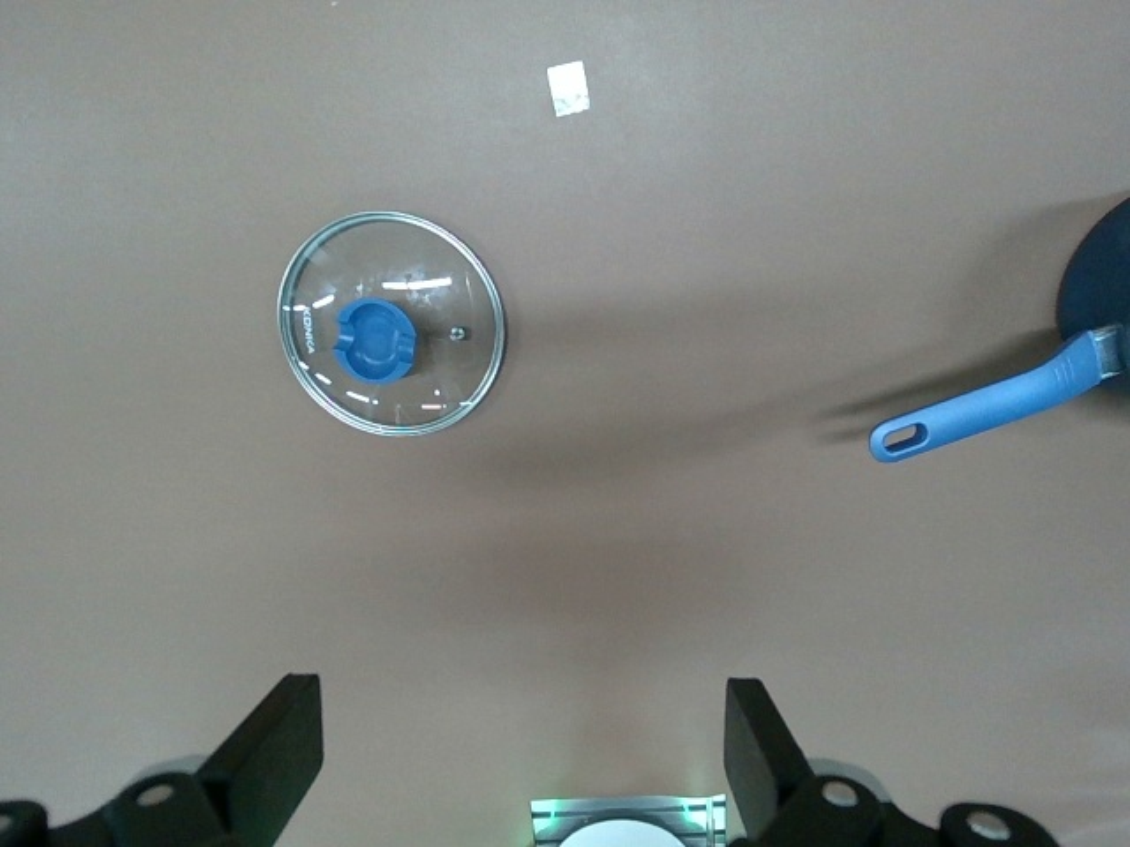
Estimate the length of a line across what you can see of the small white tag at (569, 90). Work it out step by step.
True size ~ 3.1 cm
Endpoints: (564, 65), (574, 113)
Size in pixels = sqrt((574 - 564)**2 + (113 - 65)**2) = 49 px
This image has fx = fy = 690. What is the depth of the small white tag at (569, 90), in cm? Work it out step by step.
Distance = focal length * true size / size in pixels = 690 * 3.1 / 49 = 43.7 cm
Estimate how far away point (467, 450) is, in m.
0.55
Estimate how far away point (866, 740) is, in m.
0.64
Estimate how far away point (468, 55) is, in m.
0.45
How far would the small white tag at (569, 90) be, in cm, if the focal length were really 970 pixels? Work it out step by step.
Distance = focal length * true size / size in pixels = 970 * 3.1 / 49 = 61.4 cm
